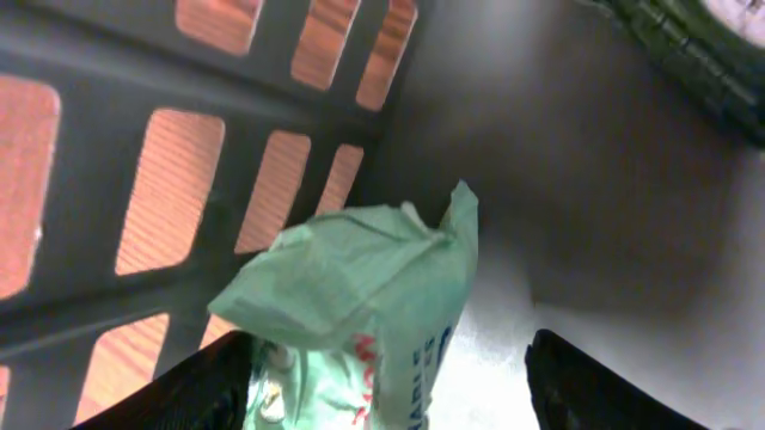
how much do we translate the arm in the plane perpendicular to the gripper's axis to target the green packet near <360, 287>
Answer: 0.4 centimetres left and 2.5 centimetres up
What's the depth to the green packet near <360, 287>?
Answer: roughly 7.7 centimetres
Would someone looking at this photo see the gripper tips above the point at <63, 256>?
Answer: no
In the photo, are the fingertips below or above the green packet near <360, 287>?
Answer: below
